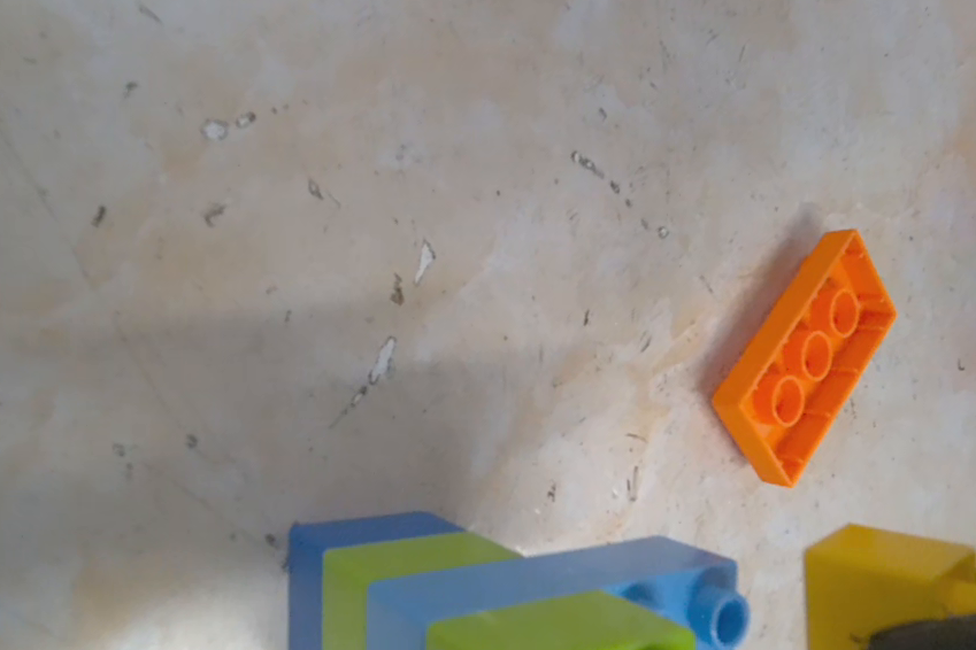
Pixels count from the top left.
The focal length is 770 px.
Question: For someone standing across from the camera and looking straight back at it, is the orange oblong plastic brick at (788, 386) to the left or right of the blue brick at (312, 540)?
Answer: left

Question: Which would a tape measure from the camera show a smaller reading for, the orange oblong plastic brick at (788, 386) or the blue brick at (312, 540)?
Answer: the blue brick

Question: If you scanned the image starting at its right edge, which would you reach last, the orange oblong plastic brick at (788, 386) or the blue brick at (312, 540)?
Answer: the blue brick

